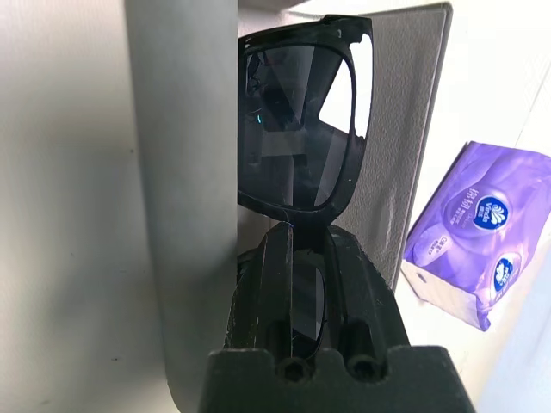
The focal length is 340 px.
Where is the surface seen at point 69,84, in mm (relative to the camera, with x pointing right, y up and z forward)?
(-52, 31, 86)

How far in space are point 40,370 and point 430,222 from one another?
0.24 meters

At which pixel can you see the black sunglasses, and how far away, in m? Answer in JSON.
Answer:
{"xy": [301, 120], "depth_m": 0.110}

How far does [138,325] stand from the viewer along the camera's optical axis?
123mm

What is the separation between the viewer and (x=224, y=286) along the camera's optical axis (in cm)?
11.0

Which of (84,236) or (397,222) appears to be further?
(397,222)

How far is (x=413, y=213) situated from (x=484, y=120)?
0.12 m

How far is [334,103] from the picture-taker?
110 mm

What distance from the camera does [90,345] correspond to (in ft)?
0.37

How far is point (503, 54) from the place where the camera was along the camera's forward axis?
10.62 inches

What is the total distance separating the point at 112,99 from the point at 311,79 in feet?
0.19

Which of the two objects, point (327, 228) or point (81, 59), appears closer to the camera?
point (81, 59)

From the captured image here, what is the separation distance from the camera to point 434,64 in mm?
111

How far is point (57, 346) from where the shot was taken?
0.346 ft

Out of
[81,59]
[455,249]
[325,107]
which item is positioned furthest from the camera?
[455,249]

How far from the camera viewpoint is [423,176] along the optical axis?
24.6 centimetres

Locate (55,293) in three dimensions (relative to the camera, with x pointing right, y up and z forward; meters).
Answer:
(-0.064, -0.027, 0.100)

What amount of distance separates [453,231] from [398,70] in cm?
16.2
